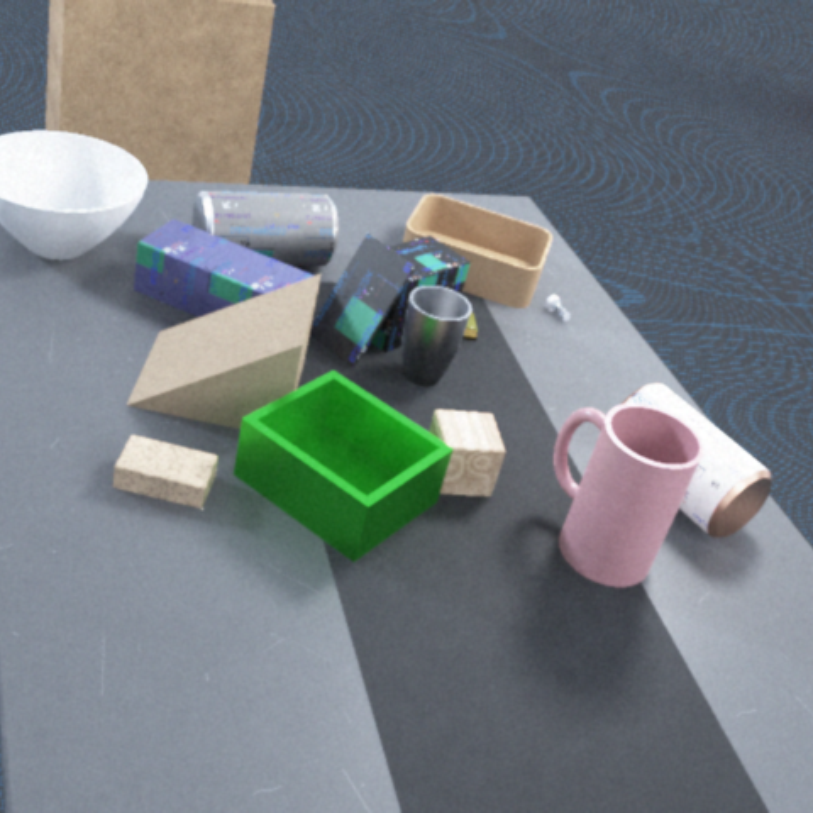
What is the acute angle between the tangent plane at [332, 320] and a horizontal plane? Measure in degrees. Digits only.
61
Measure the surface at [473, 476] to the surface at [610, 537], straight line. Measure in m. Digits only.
0.116
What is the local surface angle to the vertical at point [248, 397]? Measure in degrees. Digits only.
0
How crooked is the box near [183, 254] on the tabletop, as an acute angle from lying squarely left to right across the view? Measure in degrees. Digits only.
22
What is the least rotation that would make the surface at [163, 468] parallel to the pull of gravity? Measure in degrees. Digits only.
89
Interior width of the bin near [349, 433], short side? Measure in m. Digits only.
0.084
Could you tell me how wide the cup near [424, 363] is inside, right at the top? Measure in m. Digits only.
0.048
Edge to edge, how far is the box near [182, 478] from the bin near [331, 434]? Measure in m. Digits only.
0.013
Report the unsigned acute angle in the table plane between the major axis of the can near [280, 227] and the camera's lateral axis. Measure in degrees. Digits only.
20
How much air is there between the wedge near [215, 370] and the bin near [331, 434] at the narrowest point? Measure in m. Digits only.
0.006
